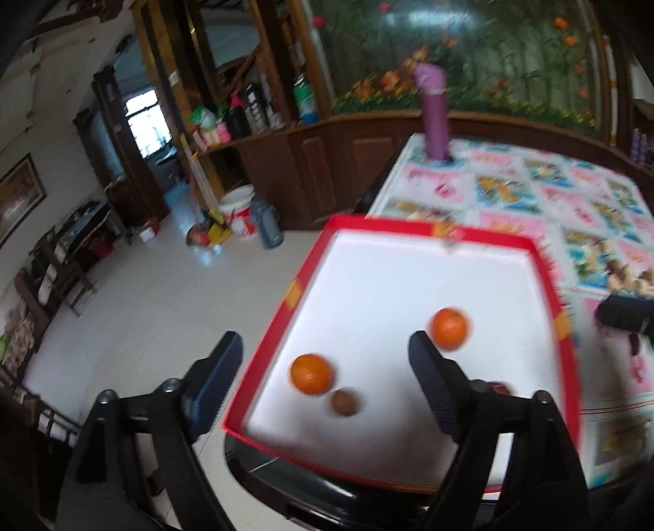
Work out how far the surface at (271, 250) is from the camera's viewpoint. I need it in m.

~1.676 m

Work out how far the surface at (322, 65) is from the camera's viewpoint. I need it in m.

~1.080 m

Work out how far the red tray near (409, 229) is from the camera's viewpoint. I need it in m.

~0.283 m

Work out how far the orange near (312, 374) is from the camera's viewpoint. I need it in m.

~0.165 m

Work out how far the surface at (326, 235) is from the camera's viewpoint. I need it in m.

~0.288 m

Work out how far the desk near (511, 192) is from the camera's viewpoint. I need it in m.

~0.340 m

